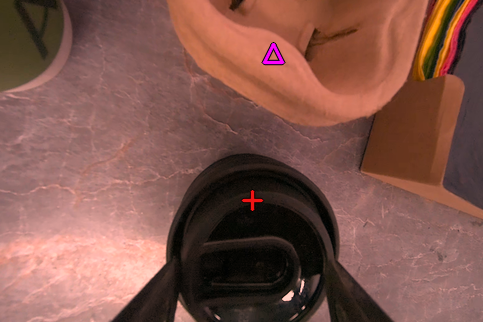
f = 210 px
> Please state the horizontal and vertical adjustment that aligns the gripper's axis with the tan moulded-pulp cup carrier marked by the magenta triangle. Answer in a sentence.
It needs 0.8 cm to the right and 8.4 cm up.
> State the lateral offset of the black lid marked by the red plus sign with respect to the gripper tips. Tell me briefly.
From here, 0.1 cm to the right.
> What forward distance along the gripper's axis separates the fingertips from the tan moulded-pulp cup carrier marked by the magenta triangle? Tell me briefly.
Around 1.6 cm forward.
